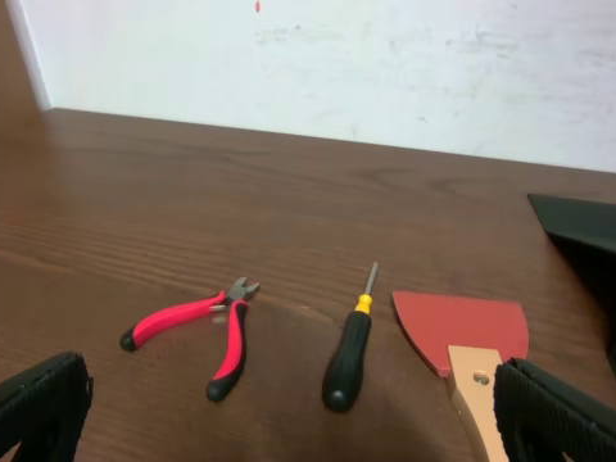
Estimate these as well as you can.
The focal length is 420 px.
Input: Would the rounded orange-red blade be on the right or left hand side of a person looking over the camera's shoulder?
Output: Right.
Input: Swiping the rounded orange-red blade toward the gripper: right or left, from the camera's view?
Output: Left.
